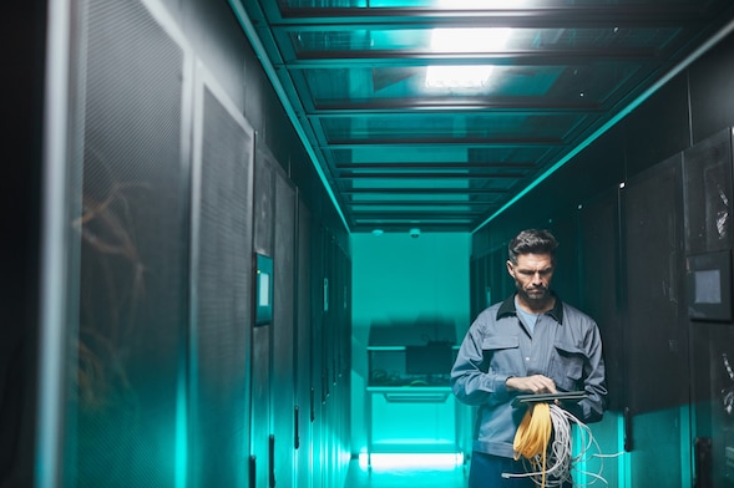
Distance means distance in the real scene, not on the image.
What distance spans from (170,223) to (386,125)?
2544 mm

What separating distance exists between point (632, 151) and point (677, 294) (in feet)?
2.65

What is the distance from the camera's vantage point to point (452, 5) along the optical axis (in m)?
2.25

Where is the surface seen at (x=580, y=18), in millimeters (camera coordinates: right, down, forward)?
(713, -757, 2300)

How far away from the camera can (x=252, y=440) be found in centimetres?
232

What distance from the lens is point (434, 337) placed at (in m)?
8.74

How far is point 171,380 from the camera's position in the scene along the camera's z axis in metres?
1.50

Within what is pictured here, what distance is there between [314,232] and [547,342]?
1.74 m

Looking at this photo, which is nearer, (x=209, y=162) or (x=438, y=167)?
(x=209, y=162)

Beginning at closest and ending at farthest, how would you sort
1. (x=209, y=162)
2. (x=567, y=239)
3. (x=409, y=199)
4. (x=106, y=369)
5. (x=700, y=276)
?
(x=106, y=369) < (x=209, y=162) < (x=700, y=276) < (x=567, y=239) < (x=409, y=199)

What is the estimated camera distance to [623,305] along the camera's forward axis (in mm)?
3282

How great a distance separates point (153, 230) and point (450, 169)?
12.4 feet

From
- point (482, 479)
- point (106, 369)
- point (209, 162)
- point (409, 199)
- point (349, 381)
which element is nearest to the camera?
point (106, 369)

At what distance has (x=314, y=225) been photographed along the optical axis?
4.42 m

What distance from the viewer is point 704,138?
2.44 m

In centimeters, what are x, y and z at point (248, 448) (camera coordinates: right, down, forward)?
(-39, 68, 227)

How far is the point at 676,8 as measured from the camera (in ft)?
7.34

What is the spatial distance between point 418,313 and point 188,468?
23.7 ft

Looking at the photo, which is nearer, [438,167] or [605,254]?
[605,254]

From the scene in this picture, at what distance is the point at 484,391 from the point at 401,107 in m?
1.43

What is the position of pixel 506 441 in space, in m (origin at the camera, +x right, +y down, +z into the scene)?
(0.67, 0.94, 3.26)

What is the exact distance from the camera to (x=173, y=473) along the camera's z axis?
151 centimetres
